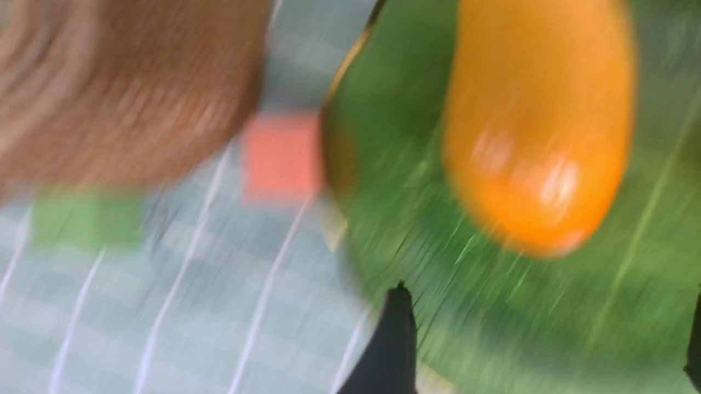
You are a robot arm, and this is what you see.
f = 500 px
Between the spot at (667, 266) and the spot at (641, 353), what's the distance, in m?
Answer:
About 0.038 meters.
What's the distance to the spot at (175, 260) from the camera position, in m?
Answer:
About 0.259 meters.
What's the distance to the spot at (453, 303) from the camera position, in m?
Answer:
About 0.228 meters.
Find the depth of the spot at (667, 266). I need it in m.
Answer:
About 0.211 meters.
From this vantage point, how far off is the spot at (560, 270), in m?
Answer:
About 0.218 meters.
